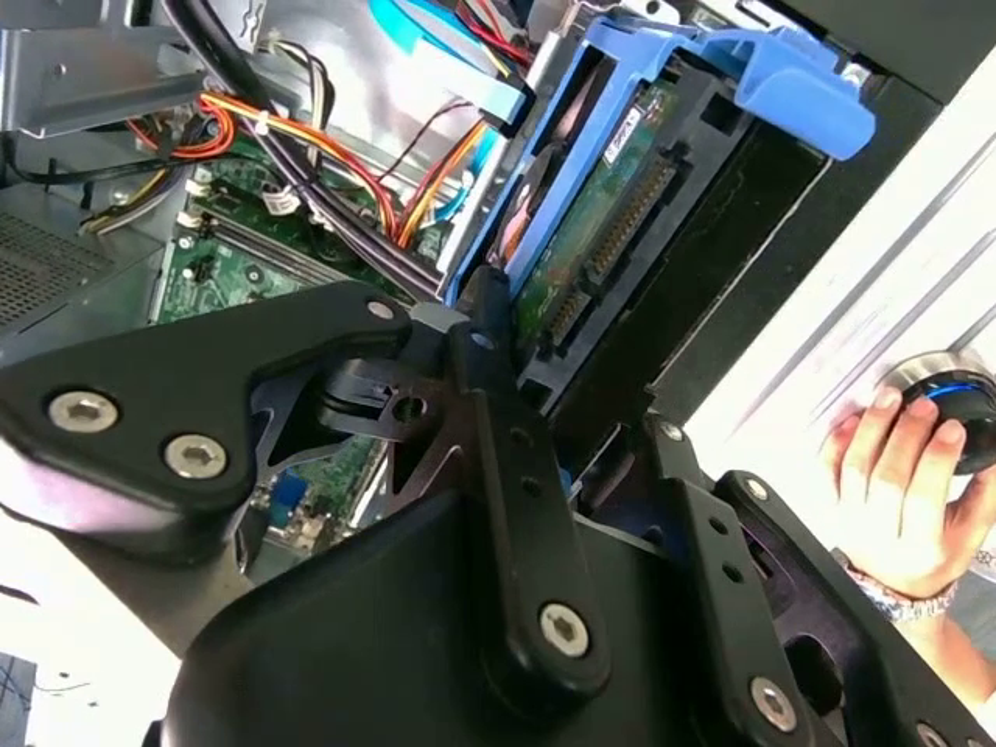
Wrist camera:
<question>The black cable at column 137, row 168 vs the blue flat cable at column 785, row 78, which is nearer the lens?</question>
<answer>blue flat cable</answer>
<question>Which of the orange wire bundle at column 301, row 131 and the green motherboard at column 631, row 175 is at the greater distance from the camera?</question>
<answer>orange wire bundle</answer>
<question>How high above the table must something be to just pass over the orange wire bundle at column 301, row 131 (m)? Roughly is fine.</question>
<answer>0.10</answer>
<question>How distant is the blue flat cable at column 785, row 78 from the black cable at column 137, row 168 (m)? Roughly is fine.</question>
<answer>0.35</answer>
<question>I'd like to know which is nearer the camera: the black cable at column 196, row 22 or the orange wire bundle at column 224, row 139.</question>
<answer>black cable</answer>
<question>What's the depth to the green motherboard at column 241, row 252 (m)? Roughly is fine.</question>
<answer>0.36</answer>
